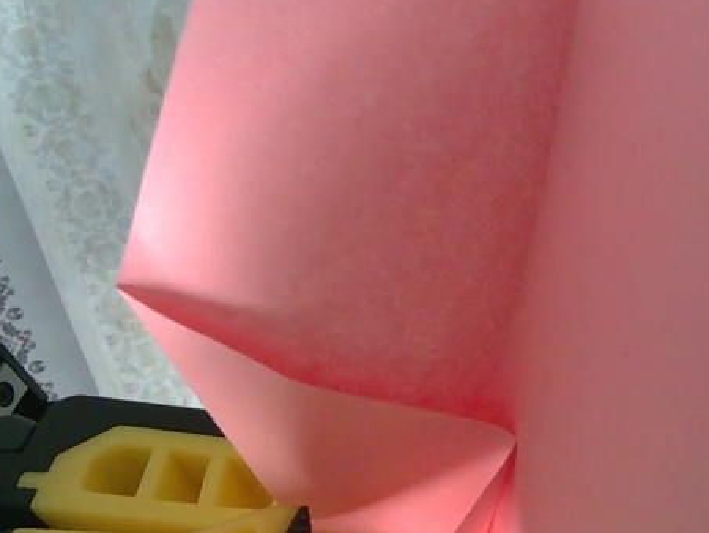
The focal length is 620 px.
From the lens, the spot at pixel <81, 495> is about 0.108 metres away.
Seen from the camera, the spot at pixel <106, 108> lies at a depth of 0.271 metres.
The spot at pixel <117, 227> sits 0.333 metres from the camera.
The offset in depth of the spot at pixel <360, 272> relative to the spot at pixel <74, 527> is -0.030 metres.
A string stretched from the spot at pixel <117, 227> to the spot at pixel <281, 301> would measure 0.278 metres.
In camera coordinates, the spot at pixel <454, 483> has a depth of 0.090 metres.
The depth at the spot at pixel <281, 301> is 0.079 metres.
